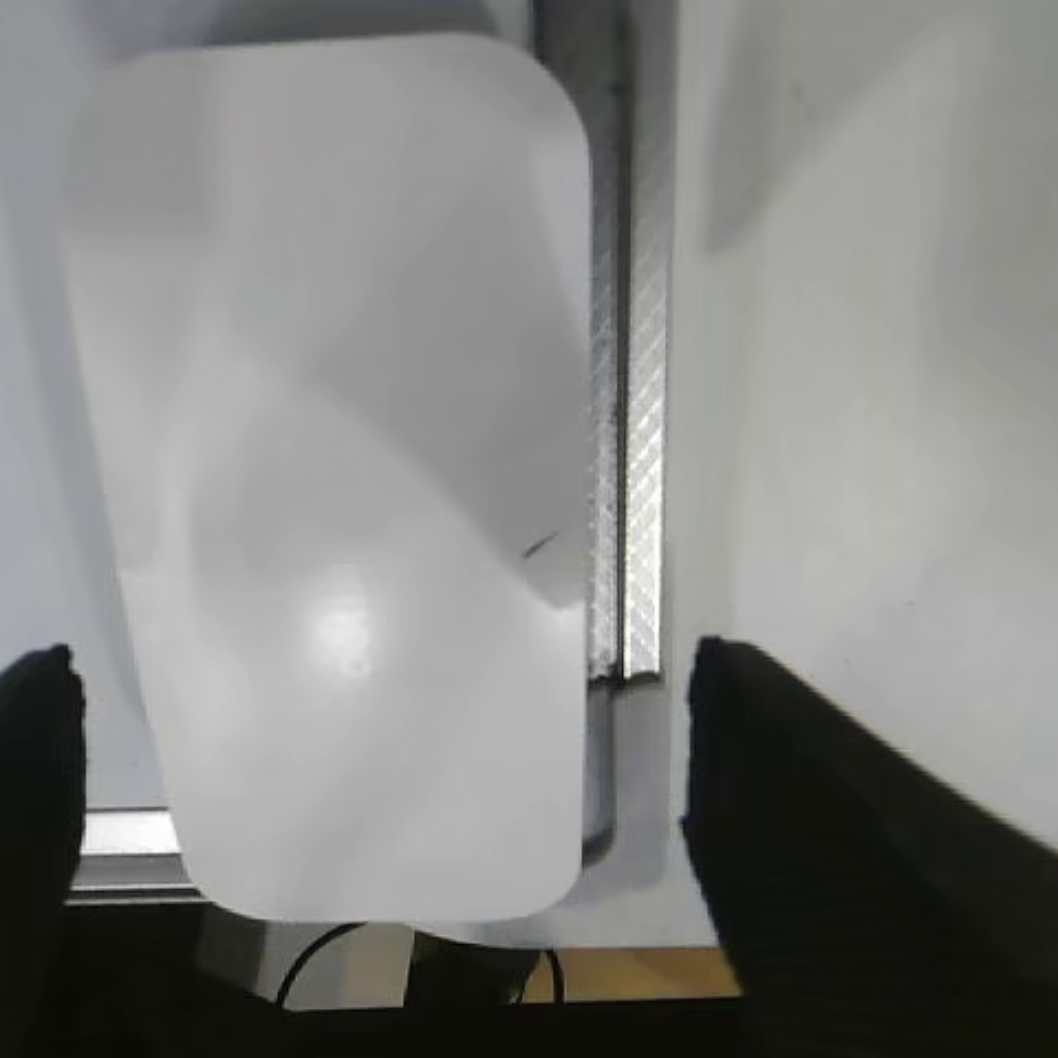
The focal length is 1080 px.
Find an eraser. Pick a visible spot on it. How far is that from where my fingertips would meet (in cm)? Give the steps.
Where the fingertips would meet: at (380, 715), depth ≈ 12.1 cm
Eraser: at (340, 463), depth ≈ 13.2 cm
Ahead = object depth − fingertip depth = 13.2 − 12.1 = 1.1 cm
Right of the fingertips ≈ -0.5 cm
Down from the fingertips ≈ -2.8 cm
Distance = √(ahead² + right² + down²) = √(1.1² + (-0.5)² + (-2.8)²) = 3.0 cm
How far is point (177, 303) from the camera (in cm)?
12.7
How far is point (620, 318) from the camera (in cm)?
15.4
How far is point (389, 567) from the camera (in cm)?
13.6
